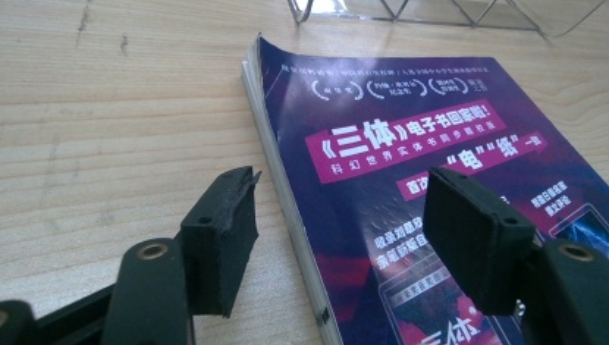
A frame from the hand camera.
Q1. Is point (x=232, y=110) located more distant from the camera compared to point (x=501, y=57)? Yes or no?
A1. no

Q2. Length of the straight line joining point (x=232, y=110) and point (x=257, y=176) in meters? Round it. Leave out the unit.
A2. 0.04

Q3. Point (x=429, y=256) — depth in meters? Round it. Leave out the unit.
A3. 0.13

Q4. From the camera's point of view, which is nearer: point (x=77, y=244) or point (x=93, y=129)?
A4. point (x=77, y=244)

Q5. Please tell me the depth of point (x=509, y=40) as seen from the camera. Report lengths in meters. Round it. Leave out the unit.
A5. 0.27

